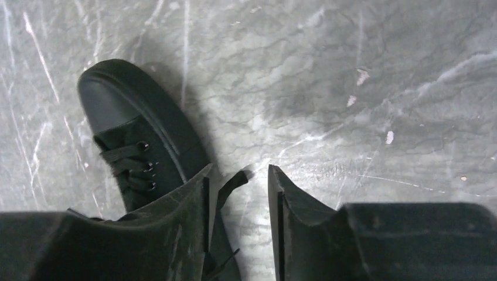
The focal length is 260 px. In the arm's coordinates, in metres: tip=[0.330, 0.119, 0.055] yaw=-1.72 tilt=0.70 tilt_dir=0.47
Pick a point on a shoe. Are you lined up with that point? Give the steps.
Shoe: at (147, 140)
Spot straight below the gripper: (273, 146)
Gap right in the picture ≈ -0.085 m
Gap up in the picture ≈ 0.005 m
Picture right, in the arm's axes = (cos(yaw), sin(yaw)) = (cos(-1.72), sin(-1.72)) = (-0.149, -0.989)
Picture up, in the arm's axes = (-sin(yaw), cos(yaw)) = (0.989, -0.149)
Move = gap right × picture right + gap up × picture up = -0.085 × (-0.149, -0.989) + 0.005 × (0.989, -0.149) = (0.018, 0.083) m
Goal = tip + move = (0.330, 0.119) + (0.018, 0.083) = (0.348, 0.202) m
Distance to move = √(0.018² + 0.083²) = 0.085 m
Lined up (within 0.02 m)? 0.085 ≥ 0.02, so no
